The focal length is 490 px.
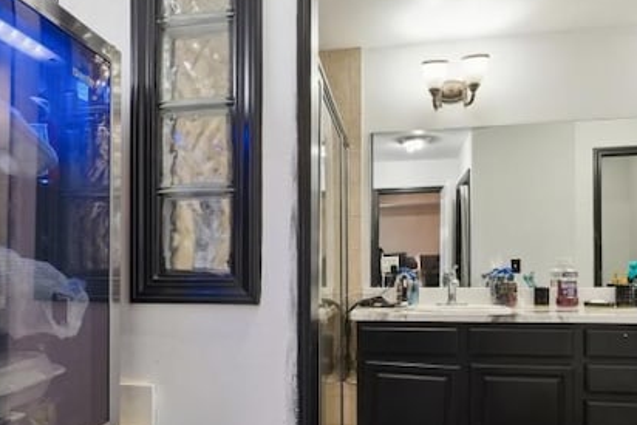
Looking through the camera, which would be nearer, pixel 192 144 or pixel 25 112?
pixel 25 112

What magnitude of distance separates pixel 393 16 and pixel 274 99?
1783 millimetres

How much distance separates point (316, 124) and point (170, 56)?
1.27 ft

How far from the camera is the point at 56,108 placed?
0.93 m

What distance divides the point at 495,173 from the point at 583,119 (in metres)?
0.56

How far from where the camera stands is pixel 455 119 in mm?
2994

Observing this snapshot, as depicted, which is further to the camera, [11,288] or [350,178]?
[350,178]

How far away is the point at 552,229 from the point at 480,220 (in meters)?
0.40

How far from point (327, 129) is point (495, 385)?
4.75 feet

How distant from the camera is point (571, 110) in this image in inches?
113

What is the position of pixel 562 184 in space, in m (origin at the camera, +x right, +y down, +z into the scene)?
(1.40, -0.16, 2.86)

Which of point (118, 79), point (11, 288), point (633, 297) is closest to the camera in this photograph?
point (11, 288)

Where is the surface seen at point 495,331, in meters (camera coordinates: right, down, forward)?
(0.84, 0.57, 2.35)

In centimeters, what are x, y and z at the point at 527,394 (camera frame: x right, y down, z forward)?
(99, 86, 230)

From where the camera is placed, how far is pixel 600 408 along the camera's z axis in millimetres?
2258

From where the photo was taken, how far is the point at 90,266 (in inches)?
39.3

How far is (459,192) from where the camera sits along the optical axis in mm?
2927

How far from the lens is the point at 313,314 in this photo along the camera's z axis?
1.12 m

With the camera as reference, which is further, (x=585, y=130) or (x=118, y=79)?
(x=585, y=130)

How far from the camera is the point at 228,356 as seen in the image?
1.13 m

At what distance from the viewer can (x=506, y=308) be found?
2647 mm

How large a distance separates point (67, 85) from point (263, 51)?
16.8 inches

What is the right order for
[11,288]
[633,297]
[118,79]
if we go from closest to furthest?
[11,288], [118,79], [633,297]
